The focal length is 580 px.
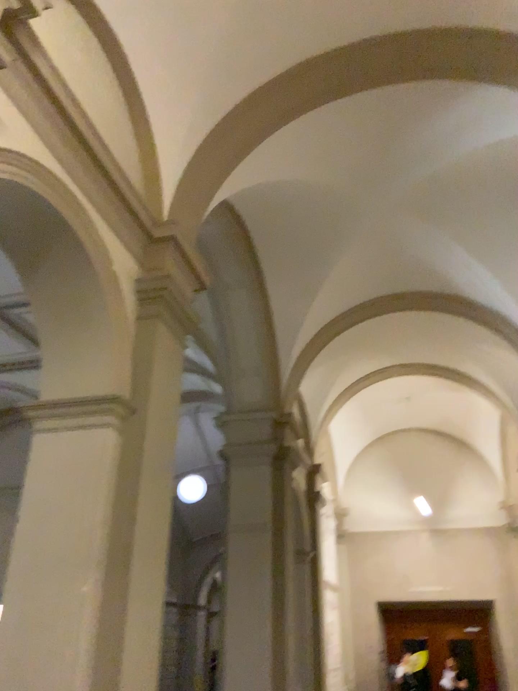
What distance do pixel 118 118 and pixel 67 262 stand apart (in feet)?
4.65

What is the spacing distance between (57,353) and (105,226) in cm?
96

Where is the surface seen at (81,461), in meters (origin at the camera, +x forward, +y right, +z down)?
(3.76, -1.16, 0.77)

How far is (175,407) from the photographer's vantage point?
14.6 ft

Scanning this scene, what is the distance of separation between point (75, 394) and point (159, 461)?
0.75m

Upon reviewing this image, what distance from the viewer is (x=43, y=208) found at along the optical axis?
3.45m

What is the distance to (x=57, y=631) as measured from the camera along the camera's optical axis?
3.29 m

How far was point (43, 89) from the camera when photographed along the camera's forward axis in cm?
333

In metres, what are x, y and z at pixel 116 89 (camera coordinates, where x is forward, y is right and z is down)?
(4.55, -1.13, -2.00)

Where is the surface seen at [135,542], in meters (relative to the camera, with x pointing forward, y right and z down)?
(3.75, -0.81, 1.29)

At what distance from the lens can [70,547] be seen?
11.5ft

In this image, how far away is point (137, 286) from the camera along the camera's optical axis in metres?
4.30

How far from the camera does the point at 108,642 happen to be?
11.1ft

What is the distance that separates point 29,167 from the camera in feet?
10.7

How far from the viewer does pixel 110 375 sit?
400 cm
